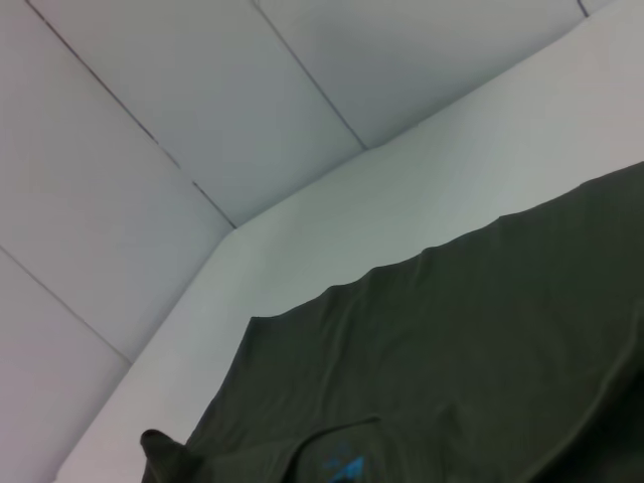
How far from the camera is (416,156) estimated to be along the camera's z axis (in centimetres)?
88.0

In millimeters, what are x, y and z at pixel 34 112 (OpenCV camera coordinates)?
(-508, -229, 1067)

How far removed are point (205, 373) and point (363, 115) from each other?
499mm

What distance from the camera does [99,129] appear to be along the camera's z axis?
1.148 m

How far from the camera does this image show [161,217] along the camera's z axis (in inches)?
47.22

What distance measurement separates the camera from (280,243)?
1004mm

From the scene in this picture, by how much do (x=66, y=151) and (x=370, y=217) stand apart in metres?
0.604

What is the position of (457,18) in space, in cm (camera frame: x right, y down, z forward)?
(18.5, -32.2, 87.7)

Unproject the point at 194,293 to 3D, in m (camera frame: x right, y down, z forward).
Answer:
(-0.245, 0.091, 1.126)

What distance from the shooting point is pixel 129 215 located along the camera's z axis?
1147 millimetres

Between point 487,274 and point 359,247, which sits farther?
point 359,247

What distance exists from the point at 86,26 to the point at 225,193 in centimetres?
39.4

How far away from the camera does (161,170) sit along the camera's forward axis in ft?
4.021

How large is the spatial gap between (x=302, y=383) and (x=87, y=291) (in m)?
0.596

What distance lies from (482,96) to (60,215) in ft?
2.355

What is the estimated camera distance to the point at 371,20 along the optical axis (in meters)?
0.918

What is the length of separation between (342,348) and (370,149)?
542 millimetres

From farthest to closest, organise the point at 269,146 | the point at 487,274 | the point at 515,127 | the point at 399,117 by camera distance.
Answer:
the point at 269,146 → the point at 399,117 → the point at 515,127 → the point at 487,274

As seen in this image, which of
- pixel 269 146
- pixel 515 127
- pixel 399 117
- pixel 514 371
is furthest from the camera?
pixel 269 146

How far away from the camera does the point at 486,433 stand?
1.264 ft

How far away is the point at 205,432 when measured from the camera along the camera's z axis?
653 millimetres

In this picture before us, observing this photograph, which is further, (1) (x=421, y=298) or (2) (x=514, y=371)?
(1) (x=421, y=298)

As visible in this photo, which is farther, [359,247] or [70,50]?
[70,50]
